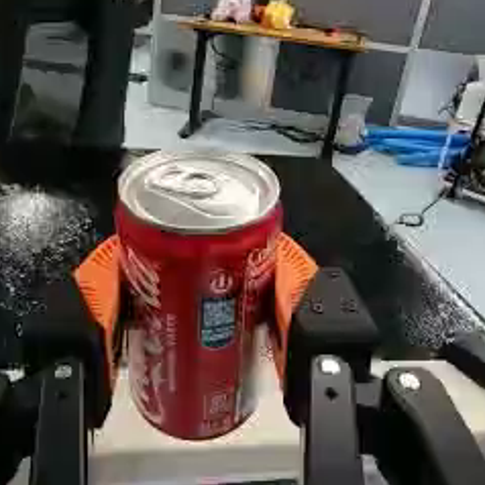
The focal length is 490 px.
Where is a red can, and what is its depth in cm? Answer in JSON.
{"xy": [198, 217], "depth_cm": 14.7}
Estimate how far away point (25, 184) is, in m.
0.470
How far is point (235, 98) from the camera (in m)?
3.509
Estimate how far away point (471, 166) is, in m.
2.549
